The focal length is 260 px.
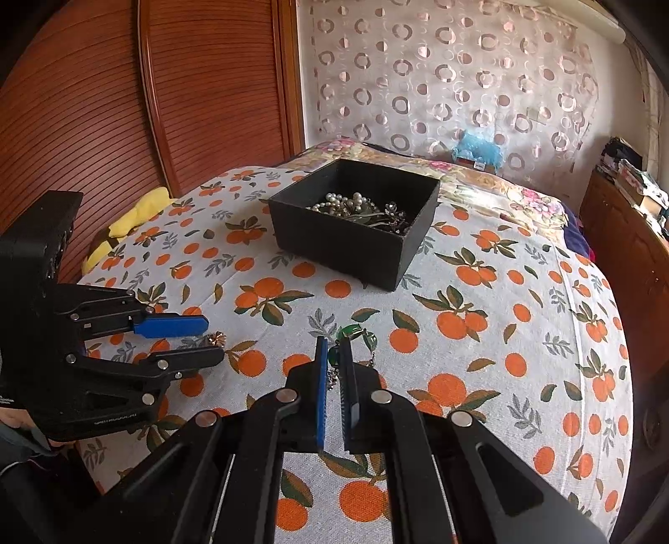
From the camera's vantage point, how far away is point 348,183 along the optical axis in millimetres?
298

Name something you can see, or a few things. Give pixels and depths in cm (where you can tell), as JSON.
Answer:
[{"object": "black open box", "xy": [356, 239], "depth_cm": 19.3}, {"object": "yellow cloth", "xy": [134, 218], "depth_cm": 49.7}, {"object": "green-stone chain necklace", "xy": [353, 335]}, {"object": "small gold flower brooch", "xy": [218, 338], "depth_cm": 17.1}, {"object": "blue bag", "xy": [479, 149], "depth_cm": 147.8}, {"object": "wooden slatted panel", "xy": [105, 126]}]

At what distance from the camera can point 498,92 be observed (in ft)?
3.78

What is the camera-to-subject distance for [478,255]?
0.792 ft

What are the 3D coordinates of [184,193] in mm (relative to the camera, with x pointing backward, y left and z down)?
(-822, 565, -337)

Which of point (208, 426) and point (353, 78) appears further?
point (353, 78)

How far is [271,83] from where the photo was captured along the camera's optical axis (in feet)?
3.12

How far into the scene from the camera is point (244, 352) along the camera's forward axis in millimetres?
177

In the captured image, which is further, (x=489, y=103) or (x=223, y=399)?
(x=489, y=103)

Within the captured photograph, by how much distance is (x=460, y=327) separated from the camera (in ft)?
0.60

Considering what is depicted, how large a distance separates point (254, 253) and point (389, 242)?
14.5cm

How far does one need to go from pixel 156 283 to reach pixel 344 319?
0.678 feet

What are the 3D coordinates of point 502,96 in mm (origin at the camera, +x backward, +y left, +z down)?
(-1157, -1203, -1314)

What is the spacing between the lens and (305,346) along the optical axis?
180 mm

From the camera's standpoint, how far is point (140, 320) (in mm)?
144

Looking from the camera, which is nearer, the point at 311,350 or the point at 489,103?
the point at 311,350

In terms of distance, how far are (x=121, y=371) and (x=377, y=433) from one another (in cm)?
13.0

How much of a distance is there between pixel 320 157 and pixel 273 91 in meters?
0.44
